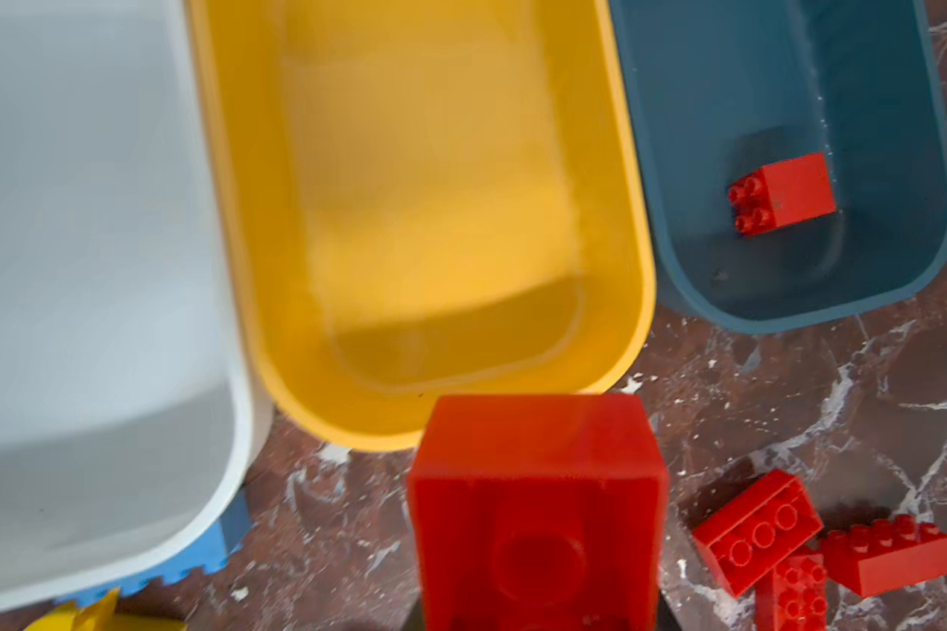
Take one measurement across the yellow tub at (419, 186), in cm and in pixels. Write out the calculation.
True span ≈ 16.4 cm
Edge pixels: (216, 175), (625, 106)
Span in the image = √((625 - 216)² + (175 - 106)²) = 415 px
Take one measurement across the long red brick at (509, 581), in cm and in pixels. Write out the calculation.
True span ≈ 2.8 cm
Edge pixels: (420, 581), (658, 581)
Span in the image = 658 - 420 = 238 px
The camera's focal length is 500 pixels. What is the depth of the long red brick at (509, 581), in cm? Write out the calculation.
Depth = focal length · true span / span in the image = 500 · 2.8 / 238 = 5.9 cm
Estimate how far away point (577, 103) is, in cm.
24.9
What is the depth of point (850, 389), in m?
0.31
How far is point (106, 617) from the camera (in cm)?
22.3
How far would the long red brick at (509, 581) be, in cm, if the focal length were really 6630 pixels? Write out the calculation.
Depth = focal length · true span / span in the image = 6630 · 2.8 / 238 = 78.0 cm
